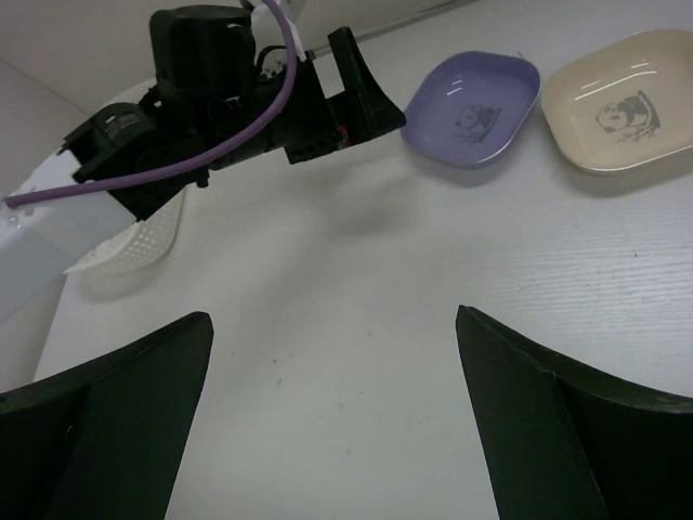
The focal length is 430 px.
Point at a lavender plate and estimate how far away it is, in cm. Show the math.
Location: (472, 103)
Endpoints: (438, 159), (501, 55)
Size in pixels = √((501 - 438)² + (159 - 55)²) = 122 px
Physical size ≈ 14.0 cm
Distance = focal length · physical size / size in pixels = 430 · 14.0 / 122 = 49.3 cm
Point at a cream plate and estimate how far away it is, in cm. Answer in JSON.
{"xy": [617, 107], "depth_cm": 43.2}
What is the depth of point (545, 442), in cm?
8.3
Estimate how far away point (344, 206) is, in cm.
55.5
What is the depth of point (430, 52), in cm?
58.2
